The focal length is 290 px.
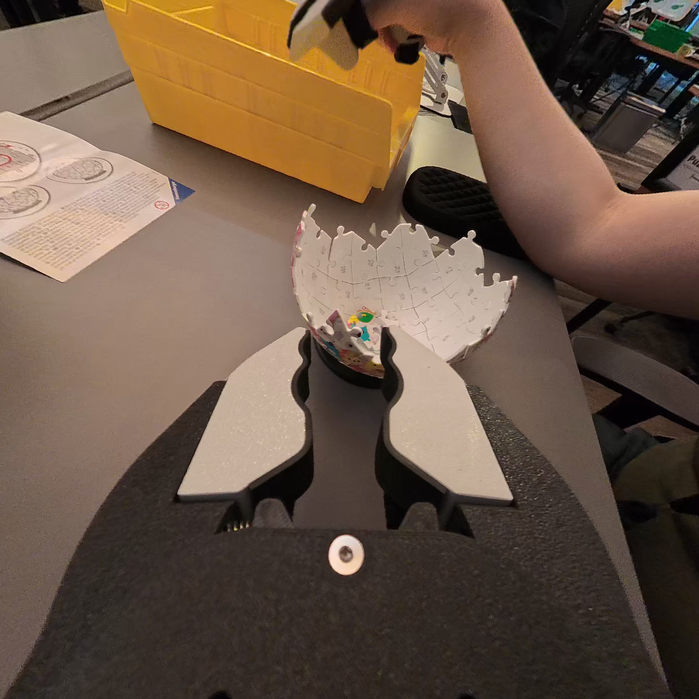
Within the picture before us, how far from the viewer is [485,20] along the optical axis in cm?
27.3

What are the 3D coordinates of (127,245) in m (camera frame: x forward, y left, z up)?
(0.238, 0.180, 0.084)

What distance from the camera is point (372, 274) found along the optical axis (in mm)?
215

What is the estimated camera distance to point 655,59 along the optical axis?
285.4cm

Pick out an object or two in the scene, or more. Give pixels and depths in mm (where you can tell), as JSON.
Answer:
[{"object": "yellow bin", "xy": [272, 113], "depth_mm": 290}, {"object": "printed leaflet", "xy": [75, 196], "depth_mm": 252}, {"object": "dark round stand", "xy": [350, 372]}, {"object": "grey table", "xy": [158, 340], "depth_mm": 201}]

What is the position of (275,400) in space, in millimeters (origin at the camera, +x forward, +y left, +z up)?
(86, 22, -15)

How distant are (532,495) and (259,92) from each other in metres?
0.370

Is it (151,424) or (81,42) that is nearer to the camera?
(151,424)

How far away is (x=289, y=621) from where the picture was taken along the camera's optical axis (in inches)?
1.66

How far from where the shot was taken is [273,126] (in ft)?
0.982

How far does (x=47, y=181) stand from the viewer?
25.5cm

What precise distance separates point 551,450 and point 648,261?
0.210 meters

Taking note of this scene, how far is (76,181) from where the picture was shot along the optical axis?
0.858ft

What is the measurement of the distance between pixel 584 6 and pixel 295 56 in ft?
5.419

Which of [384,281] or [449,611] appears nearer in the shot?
[449,611]

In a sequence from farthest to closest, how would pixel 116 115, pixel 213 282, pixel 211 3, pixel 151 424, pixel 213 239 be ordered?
pixel 211 3, pixel 116 115, pixel 213 239, pixel 213 282, pixel 151 424

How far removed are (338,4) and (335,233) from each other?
19.6 centimetres

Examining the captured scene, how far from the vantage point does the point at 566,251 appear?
0.311 metres
